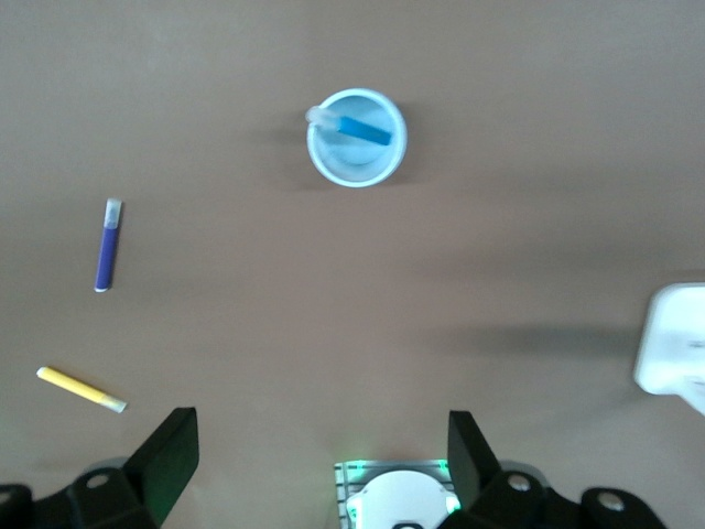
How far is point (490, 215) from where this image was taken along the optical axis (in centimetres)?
52.5

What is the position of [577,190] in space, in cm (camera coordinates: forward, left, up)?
(51.0, -26.8, 9.2)

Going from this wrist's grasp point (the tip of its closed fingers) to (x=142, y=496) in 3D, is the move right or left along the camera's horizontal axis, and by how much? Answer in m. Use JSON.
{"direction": "left", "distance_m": 0.046}

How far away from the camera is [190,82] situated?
0.473 meters

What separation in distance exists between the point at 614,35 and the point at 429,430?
0.565m

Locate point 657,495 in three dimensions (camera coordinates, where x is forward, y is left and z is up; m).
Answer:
(0.703, -0.501, -0.381)

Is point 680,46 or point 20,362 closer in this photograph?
point 680,46

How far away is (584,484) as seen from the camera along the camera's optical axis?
0.698 m

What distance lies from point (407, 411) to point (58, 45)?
640 millimetres

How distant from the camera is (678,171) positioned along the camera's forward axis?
49.8cm

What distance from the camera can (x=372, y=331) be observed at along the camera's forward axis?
1.945 feet

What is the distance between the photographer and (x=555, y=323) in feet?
1.907

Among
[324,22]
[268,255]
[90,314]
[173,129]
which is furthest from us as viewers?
[90,314]

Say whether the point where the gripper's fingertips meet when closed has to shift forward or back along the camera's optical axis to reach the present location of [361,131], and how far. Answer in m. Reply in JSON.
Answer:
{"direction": "forward", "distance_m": 0.255}

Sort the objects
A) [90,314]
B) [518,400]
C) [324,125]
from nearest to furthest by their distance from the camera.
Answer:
[324,125] < [90,314] < [518,400]

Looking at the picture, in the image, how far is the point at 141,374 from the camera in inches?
24.87

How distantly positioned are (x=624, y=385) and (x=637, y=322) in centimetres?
10.6

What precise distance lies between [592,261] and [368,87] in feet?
1.167

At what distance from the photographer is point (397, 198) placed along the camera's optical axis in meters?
0.519

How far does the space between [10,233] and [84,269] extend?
9.9cm

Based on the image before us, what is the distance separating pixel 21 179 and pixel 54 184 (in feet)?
0.133

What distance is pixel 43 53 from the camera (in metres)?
0.465

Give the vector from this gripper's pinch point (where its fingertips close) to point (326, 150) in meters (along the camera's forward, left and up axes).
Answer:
(0.308, 0.021, 0.188)

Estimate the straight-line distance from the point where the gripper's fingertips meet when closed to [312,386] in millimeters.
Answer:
486

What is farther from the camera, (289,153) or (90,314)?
(90,314)

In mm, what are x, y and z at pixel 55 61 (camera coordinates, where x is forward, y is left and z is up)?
(468, 332, 227)

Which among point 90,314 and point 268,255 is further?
point 90,314
